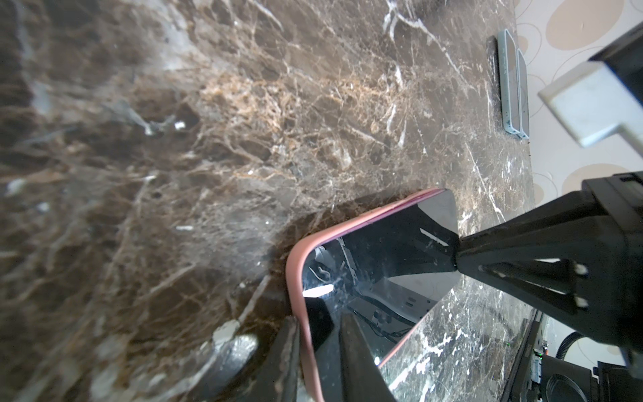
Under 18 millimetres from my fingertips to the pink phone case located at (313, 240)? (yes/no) no
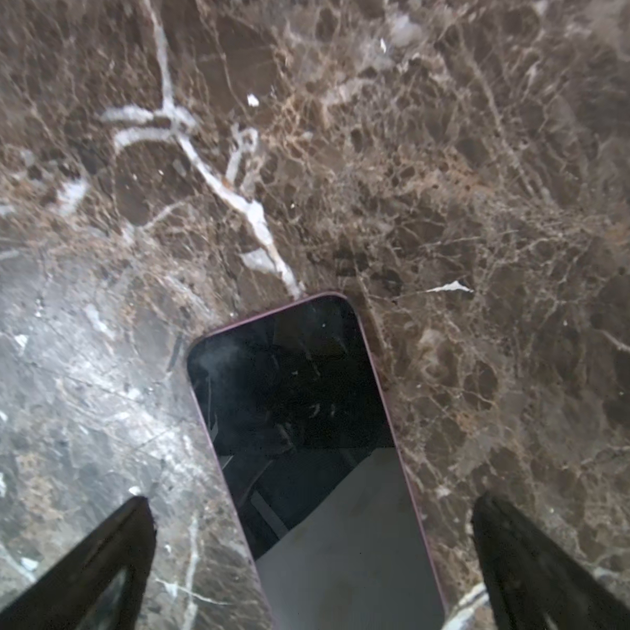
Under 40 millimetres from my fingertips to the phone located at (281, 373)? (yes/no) no
